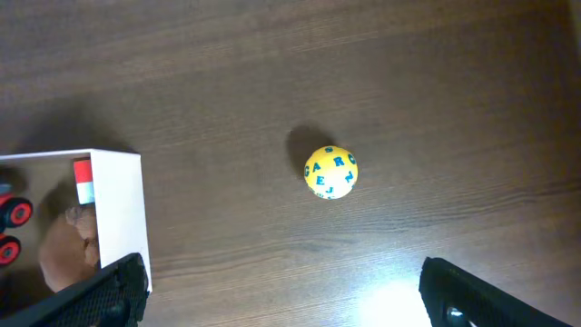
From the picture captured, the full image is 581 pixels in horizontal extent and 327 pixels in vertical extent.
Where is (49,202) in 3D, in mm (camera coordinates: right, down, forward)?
(-319, 53, 390)

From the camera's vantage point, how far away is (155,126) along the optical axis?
0.401 m

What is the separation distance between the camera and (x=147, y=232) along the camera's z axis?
0.395 meters

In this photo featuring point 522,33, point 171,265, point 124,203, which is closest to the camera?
point 124,203

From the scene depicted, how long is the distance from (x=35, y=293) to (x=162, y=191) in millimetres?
212

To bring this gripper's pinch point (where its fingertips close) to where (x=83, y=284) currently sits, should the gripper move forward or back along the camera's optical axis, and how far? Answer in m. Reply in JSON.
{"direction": "back", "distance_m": 0.026}

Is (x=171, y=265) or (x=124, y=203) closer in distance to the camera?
(x=124, y=203)

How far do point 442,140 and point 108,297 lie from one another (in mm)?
436

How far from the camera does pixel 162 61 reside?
0.405m

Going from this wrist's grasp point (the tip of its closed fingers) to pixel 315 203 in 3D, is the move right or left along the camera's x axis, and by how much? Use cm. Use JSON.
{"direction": "right", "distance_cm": 3.8}

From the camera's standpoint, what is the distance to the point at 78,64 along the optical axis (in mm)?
401

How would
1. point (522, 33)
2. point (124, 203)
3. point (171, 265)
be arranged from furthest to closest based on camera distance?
1. point (522, 33)
2. point (171, 265)
3. point (124, 203)

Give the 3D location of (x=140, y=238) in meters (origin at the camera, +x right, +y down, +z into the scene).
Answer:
(-0.189, 0.097, 0.376)

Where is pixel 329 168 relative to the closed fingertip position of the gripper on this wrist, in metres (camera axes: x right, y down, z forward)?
(0.048, -0.028, 0.248)

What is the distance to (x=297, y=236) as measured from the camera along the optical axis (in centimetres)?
40.2

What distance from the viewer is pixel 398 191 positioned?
41.0 cm

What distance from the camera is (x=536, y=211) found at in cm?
41.6

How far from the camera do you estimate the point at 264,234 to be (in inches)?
15.78

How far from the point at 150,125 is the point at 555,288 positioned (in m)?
0.610

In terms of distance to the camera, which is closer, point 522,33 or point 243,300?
point 243,300

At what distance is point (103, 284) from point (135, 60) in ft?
1.340

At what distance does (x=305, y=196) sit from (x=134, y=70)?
0.292 metres

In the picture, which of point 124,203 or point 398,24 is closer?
point 124,203

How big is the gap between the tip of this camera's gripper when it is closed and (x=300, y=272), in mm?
327

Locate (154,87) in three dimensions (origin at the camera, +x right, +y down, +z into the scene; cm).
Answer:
(-18.3, -10.3, 40.3)

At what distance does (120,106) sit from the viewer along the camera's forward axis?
0.400 metres

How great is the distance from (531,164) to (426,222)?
0.576ft
